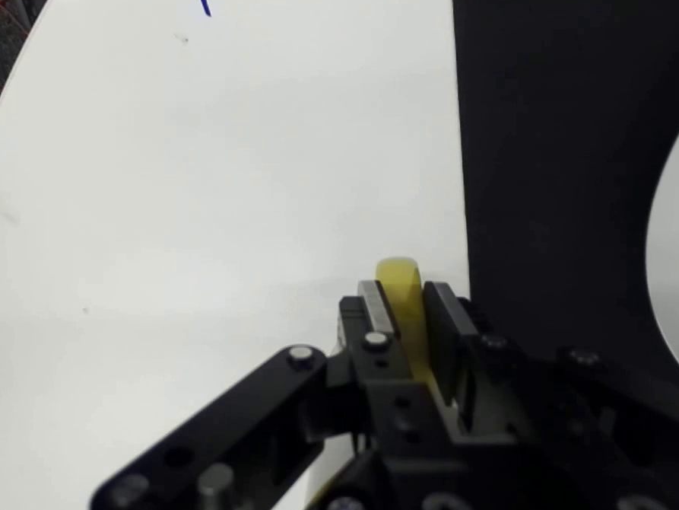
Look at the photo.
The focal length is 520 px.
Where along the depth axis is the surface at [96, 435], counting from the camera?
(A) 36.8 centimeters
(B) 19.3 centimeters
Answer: A
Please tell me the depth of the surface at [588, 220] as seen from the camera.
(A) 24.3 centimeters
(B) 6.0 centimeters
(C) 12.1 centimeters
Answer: A
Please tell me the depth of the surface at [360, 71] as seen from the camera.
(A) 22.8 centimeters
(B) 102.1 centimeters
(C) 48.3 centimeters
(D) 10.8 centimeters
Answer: A
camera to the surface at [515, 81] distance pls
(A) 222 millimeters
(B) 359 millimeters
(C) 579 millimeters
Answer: A
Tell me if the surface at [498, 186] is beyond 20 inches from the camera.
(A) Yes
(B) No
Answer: B
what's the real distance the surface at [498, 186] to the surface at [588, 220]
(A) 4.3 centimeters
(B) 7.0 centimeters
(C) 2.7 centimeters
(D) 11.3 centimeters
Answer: A
